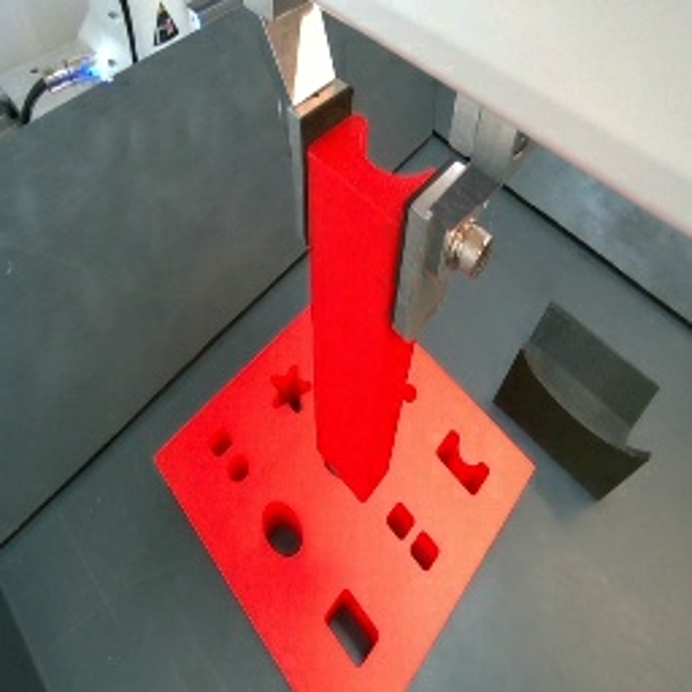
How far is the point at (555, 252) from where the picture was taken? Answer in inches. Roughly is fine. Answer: 21
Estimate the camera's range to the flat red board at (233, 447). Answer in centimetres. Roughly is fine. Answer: 35
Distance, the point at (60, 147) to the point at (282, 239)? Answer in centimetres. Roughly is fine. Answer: 22
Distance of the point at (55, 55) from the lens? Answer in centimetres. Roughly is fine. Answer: 68
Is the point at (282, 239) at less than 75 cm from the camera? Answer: Yes
